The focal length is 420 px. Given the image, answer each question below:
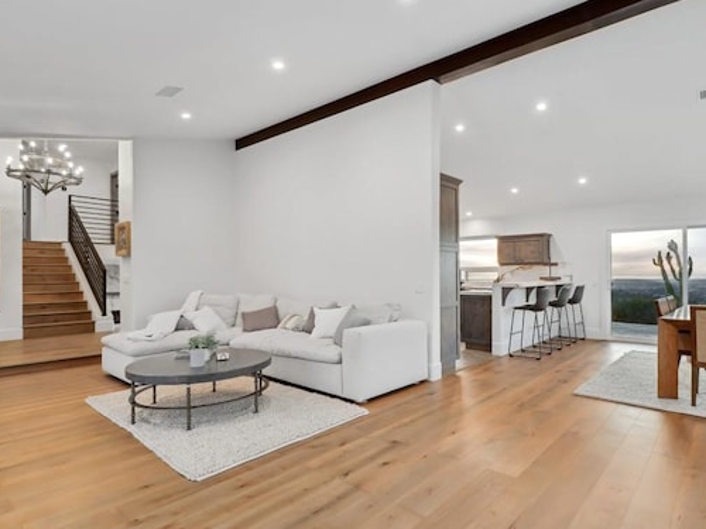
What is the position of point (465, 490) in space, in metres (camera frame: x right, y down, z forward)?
(0.62, 1.24, 2.25)

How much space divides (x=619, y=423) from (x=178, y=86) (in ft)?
17.6

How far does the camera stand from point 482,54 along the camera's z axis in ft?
13.2

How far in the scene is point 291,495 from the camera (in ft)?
7.56

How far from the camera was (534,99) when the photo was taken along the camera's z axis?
495 cm

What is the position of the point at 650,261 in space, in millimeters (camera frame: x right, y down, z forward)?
(5380, -51, 7210)

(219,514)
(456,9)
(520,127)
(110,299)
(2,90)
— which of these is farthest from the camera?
(110,299)

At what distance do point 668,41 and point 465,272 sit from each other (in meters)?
6.30

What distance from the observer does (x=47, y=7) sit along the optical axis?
133 inches

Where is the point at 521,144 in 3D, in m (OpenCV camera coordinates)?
(2.47, -1.74, 6.03)

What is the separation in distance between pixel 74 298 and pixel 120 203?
9.89ft

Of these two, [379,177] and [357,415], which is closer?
[357,415]

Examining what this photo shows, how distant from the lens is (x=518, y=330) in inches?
251

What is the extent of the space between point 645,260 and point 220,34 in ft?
24.7

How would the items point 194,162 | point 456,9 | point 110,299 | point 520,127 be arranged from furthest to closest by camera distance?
1. point 110,299
2. point 194,162
3. point 520,127
4. point 456,9

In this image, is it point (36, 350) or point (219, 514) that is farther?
point (36, 350)

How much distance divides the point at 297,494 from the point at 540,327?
580cm

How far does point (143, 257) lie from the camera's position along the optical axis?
6.48 metres

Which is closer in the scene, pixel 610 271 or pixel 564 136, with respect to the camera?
pixel 564 136

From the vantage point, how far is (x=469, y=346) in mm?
6534

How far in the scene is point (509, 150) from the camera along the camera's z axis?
6207mm

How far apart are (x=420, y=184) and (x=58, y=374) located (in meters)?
4.90

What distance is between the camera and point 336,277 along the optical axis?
5.52m
